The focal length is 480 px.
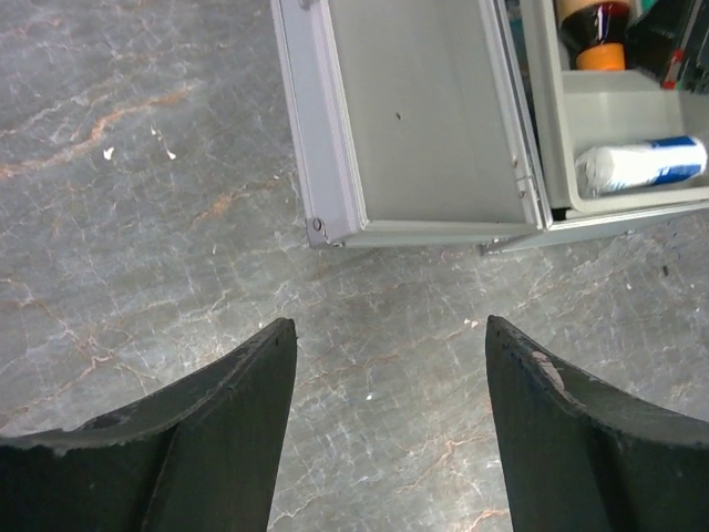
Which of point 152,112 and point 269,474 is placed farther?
point 152,112

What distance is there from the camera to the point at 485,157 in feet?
1.09

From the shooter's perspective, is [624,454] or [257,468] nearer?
[624,454]

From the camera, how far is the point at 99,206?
0.39 m

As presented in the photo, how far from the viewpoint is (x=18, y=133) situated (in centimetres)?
39.5

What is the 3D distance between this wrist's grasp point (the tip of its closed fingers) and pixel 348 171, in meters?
0.09

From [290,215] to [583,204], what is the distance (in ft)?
0.76

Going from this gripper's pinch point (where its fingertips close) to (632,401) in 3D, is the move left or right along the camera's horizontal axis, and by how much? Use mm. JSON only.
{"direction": "right", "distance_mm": 38}

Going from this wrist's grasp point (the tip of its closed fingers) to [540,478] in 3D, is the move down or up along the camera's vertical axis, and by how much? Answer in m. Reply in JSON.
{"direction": "down", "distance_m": 0.022}

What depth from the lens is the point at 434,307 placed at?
16.27 inches

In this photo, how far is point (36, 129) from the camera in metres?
0.40

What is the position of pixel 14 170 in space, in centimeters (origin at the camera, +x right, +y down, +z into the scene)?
(-26.1, -7.4, 39.1)

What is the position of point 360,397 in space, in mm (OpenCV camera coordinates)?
(6, 108, 396)

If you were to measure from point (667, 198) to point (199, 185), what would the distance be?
0.35 metres

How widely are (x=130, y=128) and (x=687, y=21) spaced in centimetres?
39.3

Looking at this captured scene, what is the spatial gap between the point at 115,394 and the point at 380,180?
0.27 meters

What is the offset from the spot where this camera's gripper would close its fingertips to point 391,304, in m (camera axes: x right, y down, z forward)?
(0.022, 0.014, 0.261)

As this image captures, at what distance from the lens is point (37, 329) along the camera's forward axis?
14.86 inches

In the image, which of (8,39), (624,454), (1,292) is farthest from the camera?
(8,39)

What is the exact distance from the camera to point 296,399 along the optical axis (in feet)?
1.28

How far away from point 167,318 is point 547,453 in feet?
1.16

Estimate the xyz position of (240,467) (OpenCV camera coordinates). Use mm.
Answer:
(-22, 40, 97)

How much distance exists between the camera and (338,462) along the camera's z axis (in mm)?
388

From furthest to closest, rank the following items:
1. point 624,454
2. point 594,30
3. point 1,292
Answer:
point 1,292 → point 594,30 → point 624,454

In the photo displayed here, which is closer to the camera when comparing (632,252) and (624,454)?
(624,454)

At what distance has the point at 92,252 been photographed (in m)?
0.39

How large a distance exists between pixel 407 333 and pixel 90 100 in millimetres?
321
